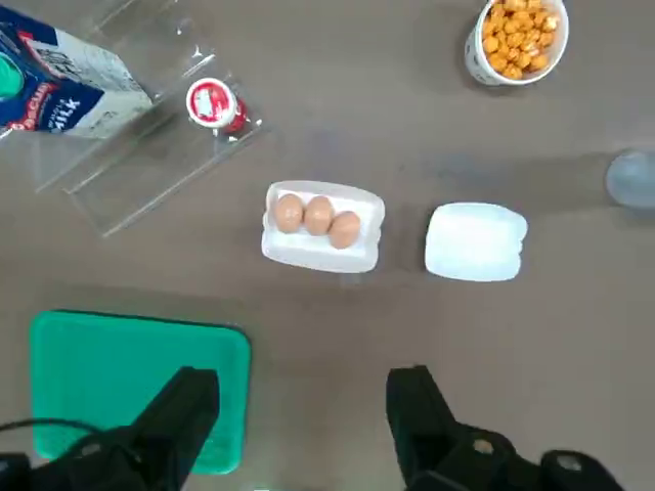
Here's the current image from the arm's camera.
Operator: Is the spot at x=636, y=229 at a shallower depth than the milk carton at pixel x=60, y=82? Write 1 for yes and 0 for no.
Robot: 0
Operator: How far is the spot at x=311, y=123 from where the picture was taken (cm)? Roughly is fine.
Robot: I'd estimate 57 centimetres.
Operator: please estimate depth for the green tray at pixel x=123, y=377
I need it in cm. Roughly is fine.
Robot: About 64 centimetres.
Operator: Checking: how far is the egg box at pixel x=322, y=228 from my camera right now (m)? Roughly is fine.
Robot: That's 0.57 metres.
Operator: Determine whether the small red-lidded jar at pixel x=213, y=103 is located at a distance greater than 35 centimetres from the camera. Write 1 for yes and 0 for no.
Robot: 1
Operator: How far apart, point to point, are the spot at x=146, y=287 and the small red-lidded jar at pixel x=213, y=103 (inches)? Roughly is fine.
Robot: Somewhere around 13 inches.
